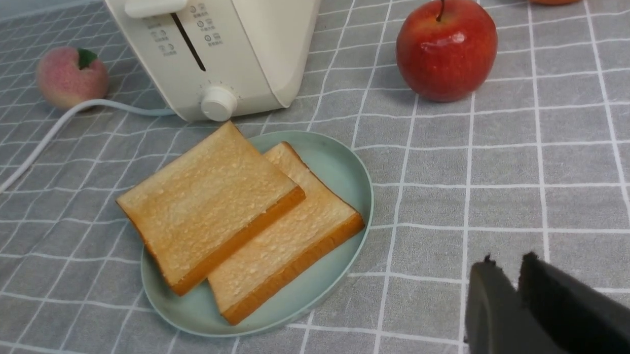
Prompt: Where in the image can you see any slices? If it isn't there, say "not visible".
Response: x=211, y=201

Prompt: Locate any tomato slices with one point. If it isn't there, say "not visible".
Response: not visible

